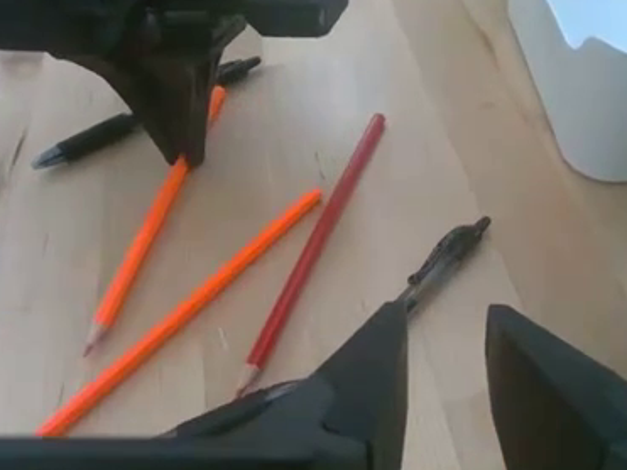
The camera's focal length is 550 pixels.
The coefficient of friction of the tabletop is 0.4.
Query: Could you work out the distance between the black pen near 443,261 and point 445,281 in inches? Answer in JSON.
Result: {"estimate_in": 0.4}
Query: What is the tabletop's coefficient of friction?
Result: The coefficient of friction is 0.4.
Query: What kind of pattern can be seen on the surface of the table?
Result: It has a light wood-grain pattern.
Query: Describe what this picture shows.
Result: Orange and red pencils and dark pens lie scattered on a light tabletop beside a white container, with black gripper fingers in view.
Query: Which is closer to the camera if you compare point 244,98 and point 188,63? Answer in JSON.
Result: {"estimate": "point 188,63"}
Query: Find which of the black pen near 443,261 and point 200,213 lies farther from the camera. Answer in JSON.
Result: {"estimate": "point 200,213"}
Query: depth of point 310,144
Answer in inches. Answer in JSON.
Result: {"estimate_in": 12.1}
